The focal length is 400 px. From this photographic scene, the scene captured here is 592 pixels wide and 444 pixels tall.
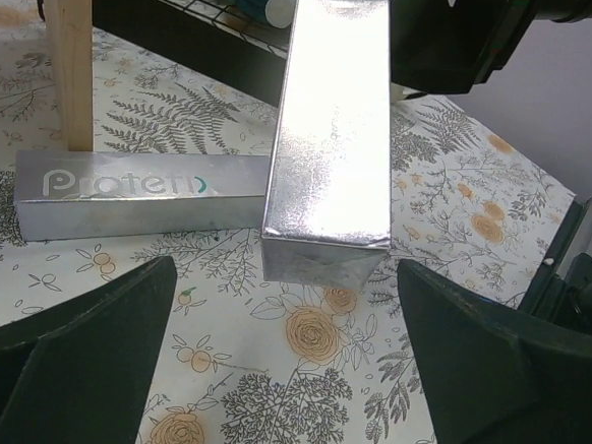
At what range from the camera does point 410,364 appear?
0.931 feet

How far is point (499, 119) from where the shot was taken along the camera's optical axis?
62.6 centimetres

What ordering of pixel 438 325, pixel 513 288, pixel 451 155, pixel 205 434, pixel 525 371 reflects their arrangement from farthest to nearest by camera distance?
pixel 451 155, pixel 513 288, pixel 205 434, pixel 438 325, pixel 525 371

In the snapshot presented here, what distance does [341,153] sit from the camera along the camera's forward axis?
0.12 m

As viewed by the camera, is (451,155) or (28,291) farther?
(451,155)

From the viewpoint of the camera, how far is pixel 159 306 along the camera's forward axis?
0.434ft

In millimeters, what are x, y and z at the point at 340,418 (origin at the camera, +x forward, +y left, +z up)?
(241, -27, -119)

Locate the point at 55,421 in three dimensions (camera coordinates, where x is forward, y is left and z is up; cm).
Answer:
(7.5, 4.6, -3.8)

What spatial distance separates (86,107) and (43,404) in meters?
0.21

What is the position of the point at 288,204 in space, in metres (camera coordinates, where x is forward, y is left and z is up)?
(0.117, 0.002, 0.005)

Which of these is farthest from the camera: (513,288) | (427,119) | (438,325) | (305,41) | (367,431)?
(427,119)

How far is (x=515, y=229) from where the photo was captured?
1.476ft

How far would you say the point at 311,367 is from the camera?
25.5 centimetres

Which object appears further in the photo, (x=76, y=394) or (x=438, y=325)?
(x=438, y=325)

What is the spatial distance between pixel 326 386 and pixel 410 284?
0.466ft

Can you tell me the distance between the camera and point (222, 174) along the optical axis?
0.931 feet

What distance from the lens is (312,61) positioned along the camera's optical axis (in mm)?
142

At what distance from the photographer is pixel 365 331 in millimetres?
288

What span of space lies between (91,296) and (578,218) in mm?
602

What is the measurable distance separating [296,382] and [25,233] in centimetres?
18.7

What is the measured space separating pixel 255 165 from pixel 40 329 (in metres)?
0.23

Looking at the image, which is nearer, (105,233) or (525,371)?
(525,371)

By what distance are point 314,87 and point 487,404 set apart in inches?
4.15
